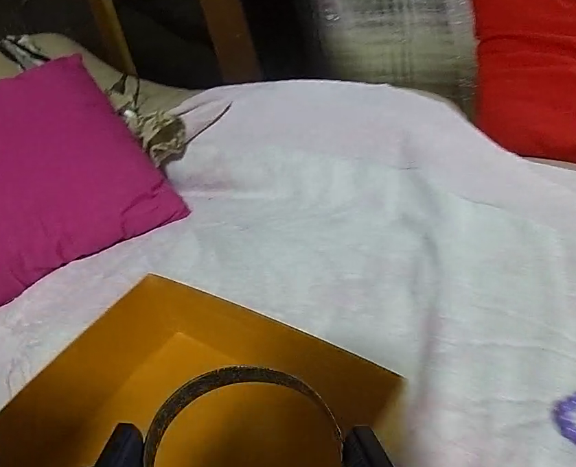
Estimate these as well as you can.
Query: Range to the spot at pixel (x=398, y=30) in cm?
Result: 86.9
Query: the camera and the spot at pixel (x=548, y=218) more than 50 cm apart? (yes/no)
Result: no
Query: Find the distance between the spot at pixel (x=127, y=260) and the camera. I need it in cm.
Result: 45.9
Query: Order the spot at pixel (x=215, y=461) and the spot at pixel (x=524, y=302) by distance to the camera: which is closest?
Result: spot at pixel (x=215, y=461)
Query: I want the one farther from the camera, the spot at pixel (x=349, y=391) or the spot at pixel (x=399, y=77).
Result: spot at pixel (x=399, y=77)
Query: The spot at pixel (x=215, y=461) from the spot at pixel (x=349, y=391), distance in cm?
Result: 8.7
